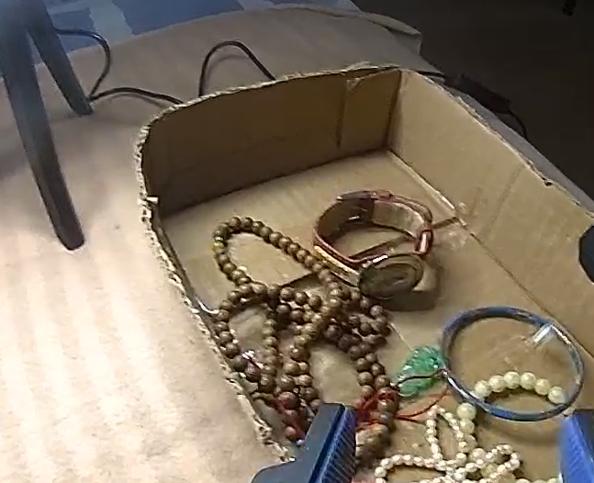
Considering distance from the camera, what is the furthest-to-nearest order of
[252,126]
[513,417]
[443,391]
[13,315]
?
[252,126]
[13,315]
[443,391]
[513,417]

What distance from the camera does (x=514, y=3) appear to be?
4.893 ft

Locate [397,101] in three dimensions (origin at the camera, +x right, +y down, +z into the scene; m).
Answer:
(0.060, -0.088, 0.343)

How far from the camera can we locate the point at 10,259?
29.9cm

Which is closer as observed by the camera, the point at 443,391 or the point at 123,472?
the point at 123,472

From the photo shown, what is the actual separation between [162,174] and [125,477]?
0.153 m

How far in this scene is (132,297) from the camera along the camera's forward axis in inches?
11.17

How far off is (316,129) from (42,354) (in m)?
0.198

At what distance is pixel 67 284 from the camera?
0.946 ft

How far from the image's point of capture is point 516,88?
1126 millimetres

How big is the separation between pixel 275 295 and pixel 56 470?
12.9 centimetres

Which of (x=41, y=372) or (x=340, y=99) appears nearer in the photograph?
(x=41, y=372)

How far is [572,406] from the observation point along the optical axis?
0.753 feet

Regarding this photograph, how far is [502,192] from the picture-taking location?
0.944 ft

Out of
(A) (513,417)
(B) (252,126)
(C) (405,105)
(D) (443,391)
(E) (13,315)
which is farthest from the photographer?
(C) (405,105)

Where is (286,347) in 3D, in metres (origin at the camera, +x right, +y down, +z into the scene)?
(-0.005, 0.048, 0.257)

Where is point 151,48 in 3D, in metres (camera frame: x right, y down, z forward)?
(-0.133, -0.165, 0.465)

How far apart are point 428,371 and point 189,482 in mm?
117

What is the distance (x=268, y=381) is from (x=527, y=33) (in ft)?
4.623

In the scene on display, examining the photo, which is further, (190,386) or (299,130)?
(299,130)

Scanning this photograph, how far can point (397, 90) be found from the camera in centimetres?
33.8

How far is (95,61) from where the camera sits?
451mm
